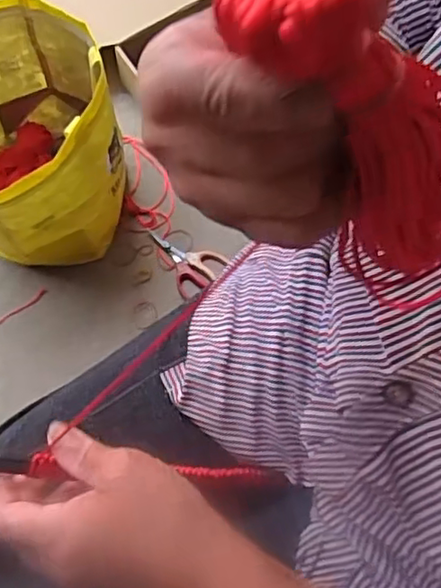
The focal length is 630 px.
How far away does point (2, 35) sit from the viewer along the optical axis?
73.9 centimetres

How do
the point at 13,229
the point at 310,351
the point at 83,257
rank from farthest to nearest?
the point at 83,257, the point at 13,229, the point at 310,351

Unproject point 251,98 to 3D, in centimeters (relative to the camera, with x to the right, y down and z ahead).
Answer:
(0.8, -5.4, 17.1)

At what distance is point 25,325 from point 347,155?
717 millimetres

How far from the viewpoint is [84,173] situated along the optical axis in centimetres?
71.8

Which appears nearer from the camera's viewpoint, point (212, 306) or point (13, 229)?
point (212, 306)

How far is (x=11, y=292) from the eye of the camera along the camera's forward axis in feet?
2.80

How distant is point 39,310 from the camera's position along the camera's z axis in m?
0.85

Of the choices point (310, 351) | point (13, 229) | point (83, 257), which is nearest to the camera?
point (310, 351)

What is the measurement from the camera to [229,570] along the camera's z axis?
32.2 cm

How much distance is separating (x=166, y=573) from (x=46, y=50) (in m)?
0.67

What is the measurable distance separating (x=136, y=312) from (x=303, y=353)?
457 millimetres

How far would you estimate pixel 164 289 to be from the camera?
85.6 centimetres

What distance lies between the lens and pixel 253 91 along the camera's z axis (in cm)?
17.0

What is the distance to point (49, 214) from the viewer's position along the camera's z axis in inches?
28.39

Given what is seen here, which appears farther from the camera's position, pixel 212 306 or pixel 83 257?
pixel 83 257

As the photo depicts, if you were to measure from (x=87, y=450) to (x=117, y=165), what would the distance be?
50.7 cm

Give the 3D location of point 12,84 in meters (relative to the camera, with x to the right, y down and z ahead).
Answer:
(-0.284, -0.286, 0.820)

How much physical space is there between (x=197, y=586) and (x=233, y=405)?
13.0 centimetres

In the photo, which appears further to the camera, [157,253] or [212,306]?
[157,253]

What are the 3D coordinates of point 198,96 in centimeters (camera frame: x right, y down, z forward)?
(-0.6, -5.5, 17.2)

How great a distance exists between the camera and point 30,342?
0.83 meters

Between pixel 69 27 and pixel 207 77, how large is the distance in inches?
24.45
